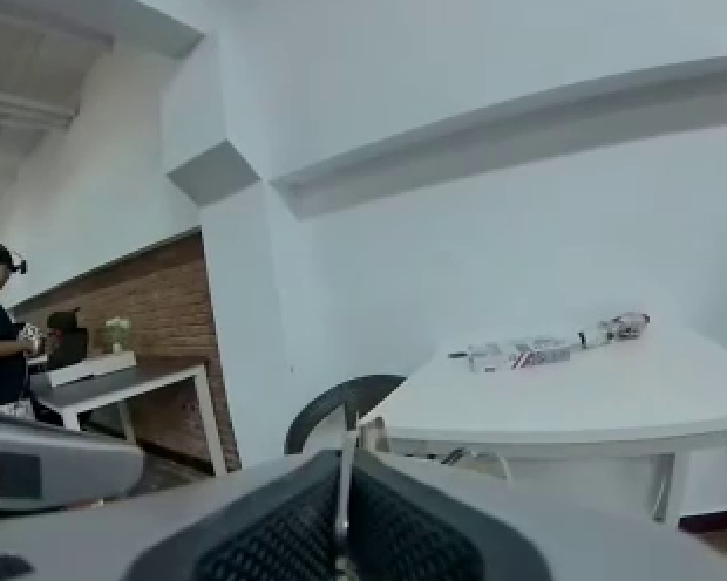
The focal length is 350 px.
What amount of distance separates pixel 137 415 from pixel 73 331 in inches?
31.76

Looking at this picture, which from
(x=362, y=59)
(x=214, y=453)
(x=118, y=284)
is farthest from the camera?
(x=118, y=284)

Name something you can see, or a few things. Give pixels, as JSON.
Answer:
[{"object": "white table", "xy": [695, 392]}]

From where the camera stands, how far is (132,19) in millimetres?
1020

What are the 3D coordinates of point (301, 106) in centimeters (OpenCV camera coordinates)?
(-22.7, -68.9, 121.4)

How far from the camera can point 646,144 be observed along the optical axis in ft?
2.857

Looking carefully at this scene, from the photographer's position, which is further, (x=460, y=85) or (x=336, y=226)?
(x=336, y=226)

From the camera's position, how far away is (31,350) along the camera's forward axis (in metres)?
1.346

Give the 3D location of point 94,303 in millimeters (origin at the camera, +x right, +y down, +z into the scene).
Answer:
(-2251, 121, 2519)

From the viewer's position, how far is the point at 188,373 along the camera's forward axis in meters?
1.689

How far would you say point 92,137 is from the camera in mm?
2179

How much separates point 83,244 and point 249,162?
2061 mm

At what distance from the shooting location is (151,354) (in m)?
2.130

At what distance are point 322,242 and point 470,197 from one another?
60.2 cm

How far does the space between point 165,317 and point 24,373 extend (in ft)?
2.912

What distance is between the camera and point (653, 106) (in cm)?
84.1

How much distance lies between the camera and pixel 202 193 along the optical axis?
1.419 m

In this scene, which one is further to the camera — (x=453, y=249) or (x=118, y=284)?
(x=118, y=284)
